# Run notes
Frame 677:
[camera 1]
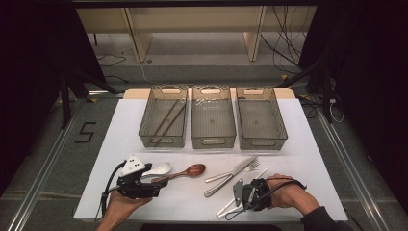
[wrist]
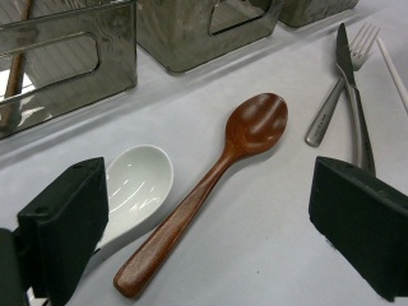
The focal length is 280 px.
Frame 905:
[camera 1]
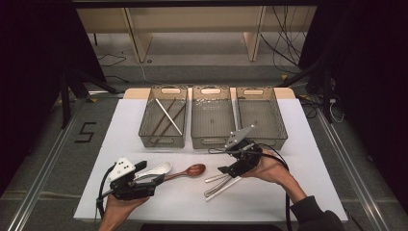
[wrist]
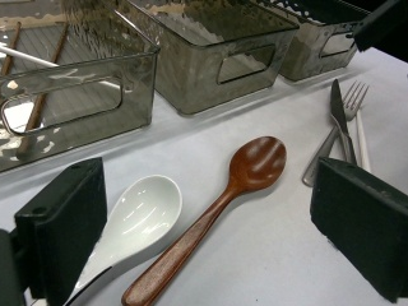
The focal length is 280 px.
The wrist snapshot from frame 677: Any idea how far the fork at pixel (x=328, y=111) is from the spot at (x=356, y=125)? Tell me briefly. About 2.6 cm apart.
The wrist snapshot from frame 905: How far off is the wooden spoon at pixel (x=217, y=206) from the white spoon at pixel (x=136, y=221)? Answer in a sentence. The distance is about 5.9 cm.
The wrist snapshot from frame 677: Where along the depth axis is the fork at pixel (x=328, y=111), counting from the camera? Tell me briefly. 25.5 cm from the camera.
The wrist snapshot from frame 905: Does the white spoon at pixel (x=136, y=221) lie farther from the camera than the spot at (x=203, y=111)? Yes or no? No
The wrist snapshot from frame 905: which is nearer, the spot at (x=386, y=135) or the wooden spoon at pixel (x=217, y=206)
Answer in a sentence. I'd say the wooden spoon at pixel (x=217, y=206).
